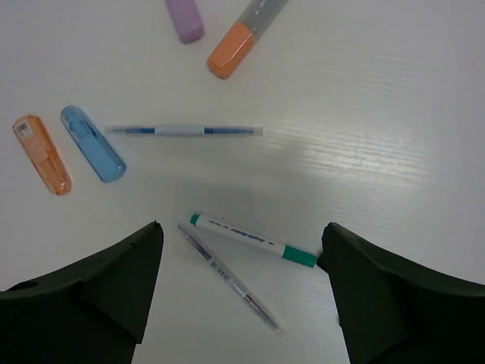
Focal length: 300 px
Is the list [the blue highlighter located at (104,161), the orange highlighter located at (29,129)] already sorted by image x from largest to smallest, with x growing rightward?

yes

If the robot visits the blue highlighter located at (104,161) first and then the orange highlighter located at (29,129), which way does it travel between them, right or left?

left

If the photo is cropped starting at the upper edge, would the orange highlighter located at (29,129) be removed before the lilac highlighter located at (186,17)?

no

